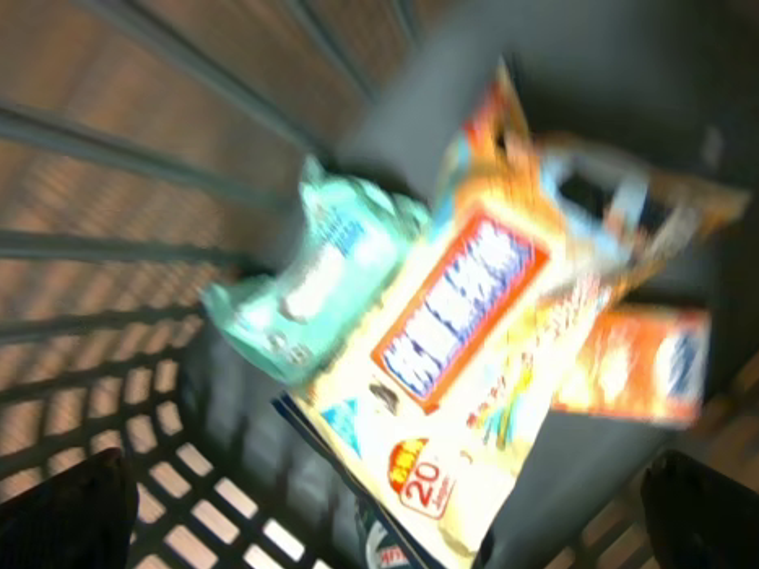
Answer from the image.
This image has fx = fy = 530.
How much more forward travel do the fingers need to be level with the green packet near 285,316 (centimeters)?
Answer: Approximately 16.6 cm.
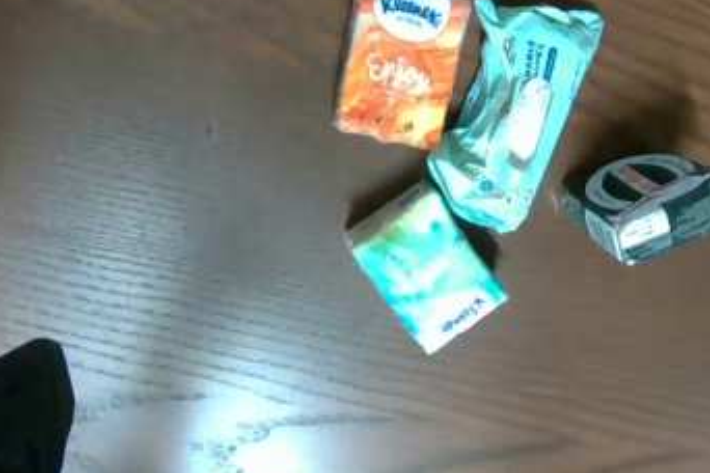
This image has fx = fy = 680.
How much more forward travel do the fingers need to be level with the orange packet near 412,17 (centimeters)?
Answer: Approximately 23.6 cm.
